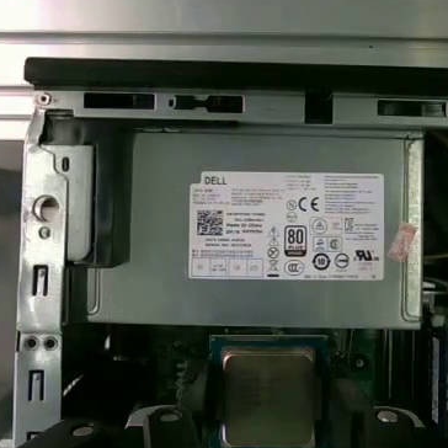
(1) is the grey power box near 278,229 thinner than 16 centimetres across
Solution: Yes.
(2) What would a ruler say the grey power box near 278,229 is, lengthwise (centimetres)? Say it as you would aloud.
Solution: Eleven centimetres.
(3) Range to the grey power box near 278,229 (centimetres)? Say it as you would aloud.
Solution: Nineteen centimetres.
